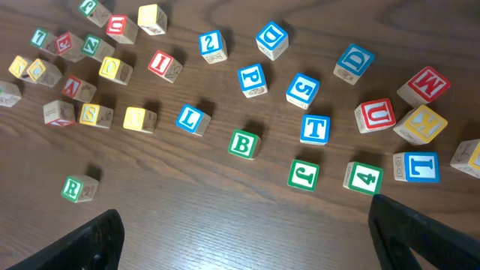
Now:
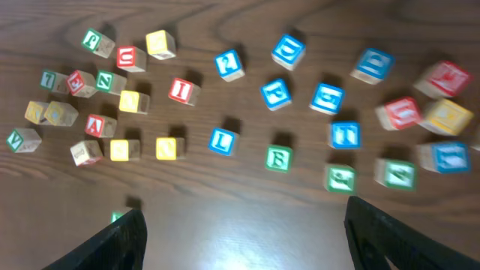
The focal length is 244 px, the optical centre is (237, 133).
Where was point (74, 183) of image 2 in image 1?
[42, 144]
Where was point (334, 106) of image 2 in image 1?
[306, 97]
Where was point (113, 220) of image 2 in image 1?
[67, 184]
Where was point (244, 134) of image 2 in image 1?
[216, 118]
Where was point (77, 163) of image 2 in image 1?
[46, 122]
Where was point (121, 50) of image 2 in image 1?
[113, 18]
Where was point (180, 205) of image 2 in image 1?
[138, 182]
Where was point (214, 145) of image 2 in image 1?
[181, 121]
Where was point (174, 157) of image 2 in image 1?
[140, 128]
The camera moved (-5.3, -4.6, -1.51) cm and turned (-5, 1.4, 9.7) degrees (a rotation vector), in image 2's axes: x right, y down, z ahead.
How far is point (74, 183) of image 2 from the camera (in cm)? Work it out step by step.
Match in image 1: (42, 144)
Lens distortion: small
With the camera's turn undone = (42, 144) rotated by (5, -1.4, -9.7) degrees = (36, 156)
Parallax in x = 36 − 74 = -38 px
Pixels from centre = 36 − 237 = -201 px
Depth = (focal length × move right − pixels from centre × move ahead) / parallax = (244 × (-5.3) − (-201) × (-1.51)) / (-38) = (-1293.2 − 303.51) / (-38) = -1596.71 / (-38) = 42.0 cm
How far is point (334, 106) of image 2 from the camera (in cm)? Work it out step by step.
Match in image 1: (306, 97)
Lens distortion: small
With the camera's turn undone = (306, 97) rotated by (5, -1.4, -9.7) degrees = (292, 64)
Parallax in x = 292 − 334 = -42 px
Pixels from centre = 292 − 237 = 55 px
Depth = (focal length × move right − pixels from centre × move ahead) / parallax = (244 × (-5.3) − 55 × (-1.51)) / (-42) = (-1293.2 − (-83.05)) / (-42) = -1210.15 / (-42) = 28.8 cm
